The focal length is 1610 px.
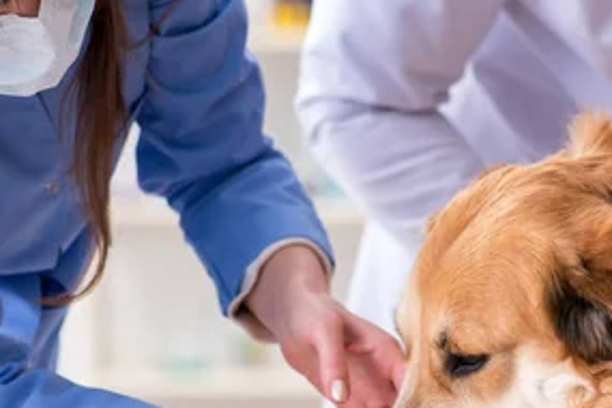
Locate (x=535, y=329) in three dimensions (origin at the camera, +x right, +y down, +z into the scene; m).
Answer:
(0.21, 0.12, 1.49)

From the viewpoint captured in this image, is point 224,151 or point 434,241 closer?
point 434,241

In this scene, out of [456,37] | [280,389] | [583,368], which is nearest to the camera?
[583,368]

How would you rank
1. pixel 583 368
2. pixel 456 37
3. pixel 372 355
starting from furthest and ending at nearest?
1. pixel 456 37
2. pixel 372 355
3. pixel 583 368

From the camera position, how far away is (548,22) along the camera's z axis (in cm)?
212

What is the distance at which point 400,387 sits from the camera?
1686 mm

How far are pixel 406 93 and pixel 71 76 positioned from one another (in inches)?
21.9

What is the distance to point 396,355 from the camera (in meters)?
1.74

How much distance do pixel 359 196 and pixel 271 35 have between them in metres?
2.36

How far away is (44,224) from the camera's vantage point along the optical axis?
69.9 inches

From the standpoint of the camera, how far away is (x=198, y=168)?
191cm

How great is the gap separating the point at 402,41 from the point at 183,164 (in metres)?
0.35

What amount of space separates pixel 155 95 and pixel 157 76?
26 millimetres

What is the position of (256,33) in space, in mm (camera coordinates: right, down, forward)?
(-139, -483, 4560)

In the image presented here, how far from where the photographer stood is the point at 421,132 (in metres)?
2.13

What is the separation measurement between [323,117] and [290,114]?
2711 mm

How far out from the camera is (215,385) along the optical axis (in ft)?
15.0

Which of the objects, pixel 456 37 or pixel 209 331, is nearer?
pixel 456 37

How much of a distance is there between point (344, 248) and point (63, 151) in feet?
10.2

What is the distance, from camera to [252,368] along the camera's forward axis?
4763 mm

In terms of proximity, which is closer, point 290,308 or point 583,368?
point 583,368

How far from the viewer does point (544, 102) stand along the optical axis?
7.31 ft

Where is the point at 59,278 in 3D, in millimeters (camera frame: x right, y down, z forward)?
(-286, 86, 1880)
